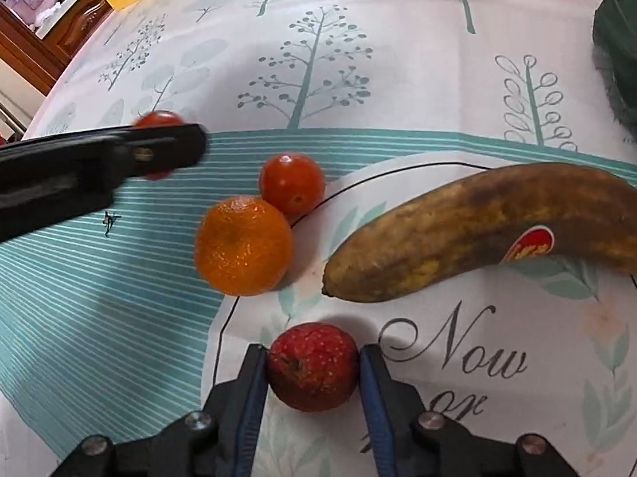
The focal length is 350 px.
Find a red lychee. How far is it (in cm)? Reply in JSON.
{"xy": [312, 366], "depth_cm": 11.1}
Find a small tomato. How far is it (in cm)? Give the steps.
Location: (291, 182)
Opposite edges: (267, 161), (317, 204)
Size in pixels = sqrt((317 - 267)**2 + (204 - 161)**2) = 66 px
Actual size ~ 2.9 cm
Depth = focal length * actual size / size in pixels = 350 * 2.9 / 66 = 15.4 cm
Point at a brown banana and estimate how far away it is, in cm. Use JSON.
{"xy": [495, 230], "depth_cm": 10.1}
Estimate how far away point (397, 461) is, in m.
0.069
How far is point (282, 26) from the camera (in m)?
0.220
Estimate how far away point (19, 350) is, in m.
0.204
